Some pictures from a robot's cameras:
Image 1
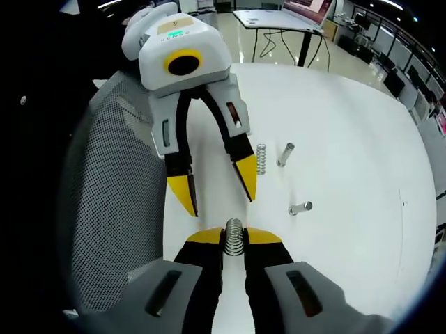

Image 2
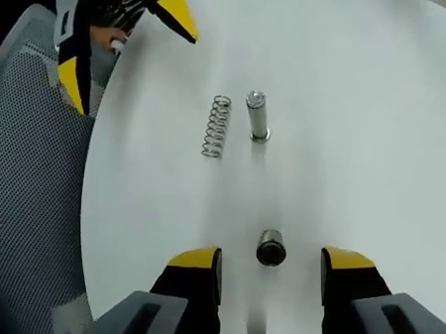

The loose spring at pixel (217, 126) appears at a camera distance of one hundred eighty-three millimetres.
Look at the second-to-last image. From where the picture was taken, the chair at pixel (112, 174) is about one hundred seventy-five millimetres away.
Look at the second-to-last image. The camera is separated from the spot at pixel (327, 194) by two hundred fourteen millimetres.
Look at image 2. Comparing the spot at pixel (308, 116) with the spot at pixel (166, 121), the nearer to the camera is the spot at pixel (308, 116).
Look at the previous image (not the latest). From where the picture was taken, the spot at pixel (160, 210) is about two hundred fifty-one millimetres away.
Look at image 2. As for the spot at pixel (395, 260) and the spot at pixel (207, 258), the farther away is the spot at pixel (395, 260).
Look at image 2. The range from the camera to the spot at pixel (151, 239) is one hundred seventy-three millimetres.
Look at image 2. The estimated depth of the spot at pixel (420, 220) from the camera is one hundred twenty-three millimetres.
